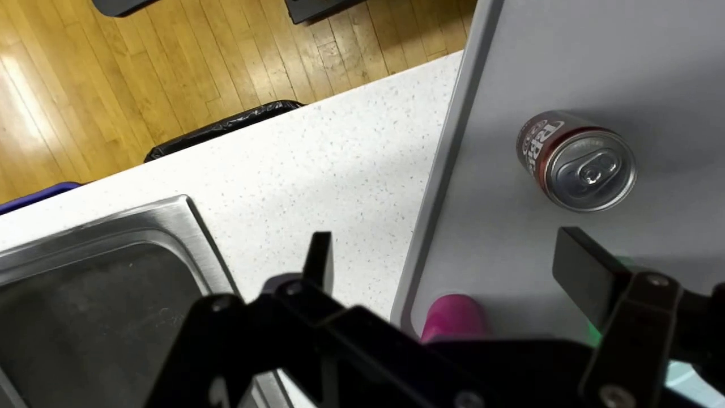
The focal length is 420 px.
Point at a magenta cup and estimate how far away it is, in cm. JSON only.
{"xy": [455, 317], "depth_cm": 37.2}
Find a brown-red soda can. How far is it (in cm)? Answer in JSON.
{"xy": [577, 161], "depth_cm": 25.9}
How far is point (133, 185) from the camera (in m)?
0.440
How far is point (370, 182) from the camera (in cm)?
39.3
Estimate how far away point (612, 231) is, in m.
0.365
